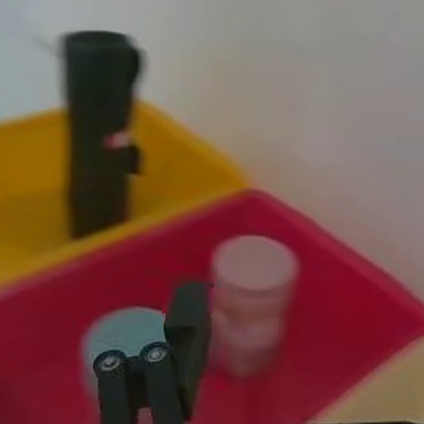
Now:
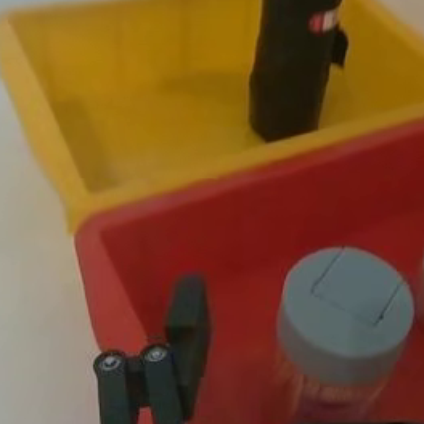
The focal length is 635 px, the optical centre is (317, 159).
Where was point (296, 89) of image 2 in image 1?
[102, 197]
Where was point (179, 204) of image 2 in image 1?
[0, 298]
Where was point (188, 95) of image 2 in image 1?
[11, 214]
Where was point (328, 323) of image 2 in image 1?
hidden
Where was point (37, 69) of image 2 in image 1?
out of view
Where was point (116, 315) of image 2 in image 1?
out of view
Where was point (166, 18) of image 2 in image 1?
out of view
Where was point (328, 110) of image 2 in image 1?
[137, 211]
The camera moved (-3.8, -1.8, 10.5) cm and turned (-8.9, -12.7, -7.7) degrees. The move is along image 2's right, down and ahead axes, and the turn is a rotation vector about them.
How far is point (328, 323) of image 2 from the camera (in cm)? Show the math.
In image 1: hidden, so can't triangulate
Estimated depth ≈ 22.4 cm
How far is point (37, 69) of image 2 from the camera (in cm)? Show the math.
In image 1: out of view, so can't triangulate
Estimated depth ≈ 39.5 cm
